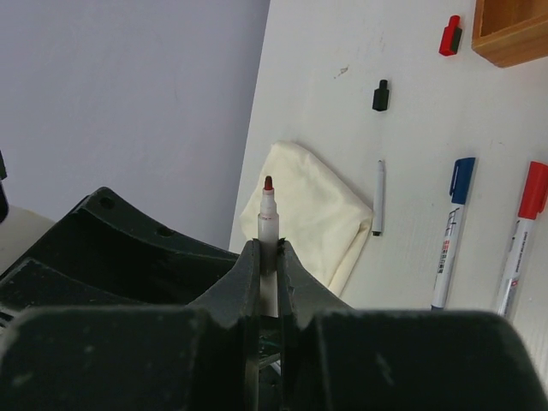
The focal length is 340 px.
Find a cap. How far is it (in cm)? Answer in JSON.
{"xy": [535, 192], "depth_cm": 23.9}
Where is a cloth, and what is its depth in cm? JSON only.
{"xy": [324, 220], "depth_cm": 42.5}
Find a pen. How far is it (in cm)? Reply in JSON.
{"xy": [463, 169], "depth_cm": 28.5}
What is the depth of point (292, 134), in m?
0.539
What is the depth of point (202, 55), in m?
0.669
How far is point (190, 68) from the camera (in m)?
0.661
